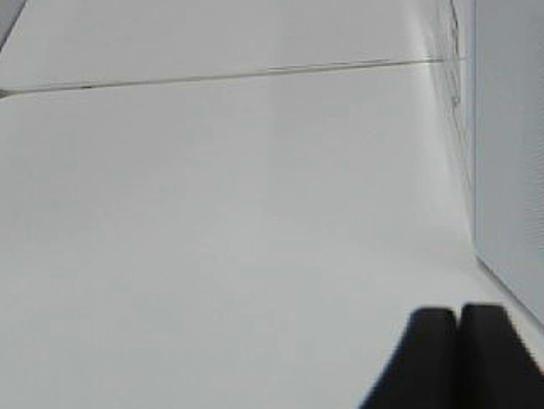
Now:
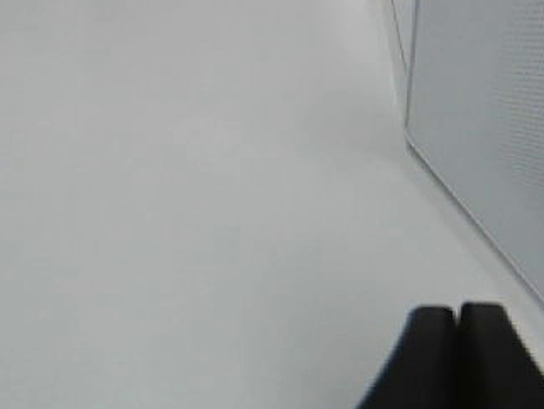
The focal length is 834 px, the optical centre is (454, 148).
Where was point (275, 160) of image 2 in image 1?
[385, 272]
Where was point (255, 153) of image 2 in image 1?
[371, 268]
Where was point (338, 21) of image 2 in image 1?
[429, 186]
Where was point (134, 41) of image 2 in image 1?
[293, 202]
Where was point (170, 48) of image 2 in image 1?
[316, 206]
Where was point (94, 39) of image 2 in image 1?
[266, 202]
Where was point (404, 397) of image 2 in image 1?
on the gripper
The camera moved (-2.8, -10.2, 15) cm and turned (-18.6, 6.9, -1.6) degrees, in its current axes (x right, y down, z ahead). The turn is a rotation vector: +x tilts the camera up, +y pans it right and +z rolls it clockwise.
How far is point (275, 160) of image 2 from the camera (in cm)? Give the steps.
Match in image 1: (385, 272)
Lens distortion: small
Corrected for the turn = (385, 272) rotated by (18.6, -6.9, 1.6) degrees = (281, -5)
Parallax in y = -5 - 160 = -165 px
Pixels from centre = -5 - 148 = -153 px
Depth = (focal length * move down - pixels from centre * move ahead) / parallax = (834 * (-10.2) - (-153) * 15) / (-165) = (-8506.8 - (-2295)) / (-165) = -6211.8 / (-165) = 37.6 cm
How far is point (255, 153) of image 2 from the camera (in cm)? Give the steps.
Match in image 1: (371, 268)
Lens distortion: small
Corrected for the turn = (371, 268) rotated by (18.6, -6.9, 1.6) degrees = (266, -10)
Parallax in y = -10 - 153 = -163 px
Pixels from centre = -10 - 148 = -158 px
Depth = (focal length * move down - pixels from centre * move ahead) / parallax = (834 * (-10.2) - (-158) * 15) / (-163) = (-8506.8 - (-2370)) / (-163) = -6136.8 / (-163) = 37.6 cm
